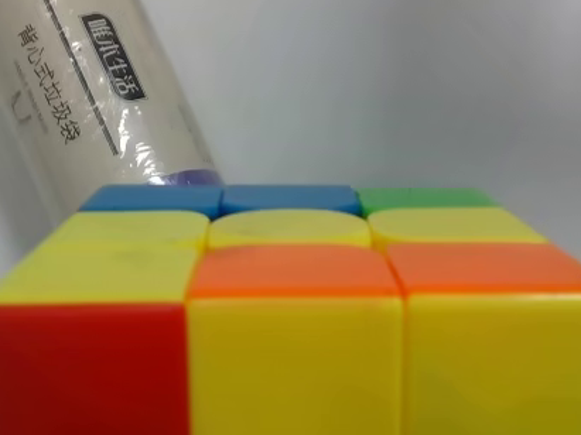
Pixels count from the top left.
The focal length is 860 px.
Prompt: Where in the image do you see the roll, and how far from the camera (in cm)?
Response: x=84, y=72, 27.1 centimetres

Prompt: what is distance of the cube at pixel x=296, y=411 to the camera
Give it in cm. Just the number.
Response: 7.3

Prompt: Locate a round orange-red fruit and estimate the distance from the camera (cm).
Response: Round orange-red fruit not visible.

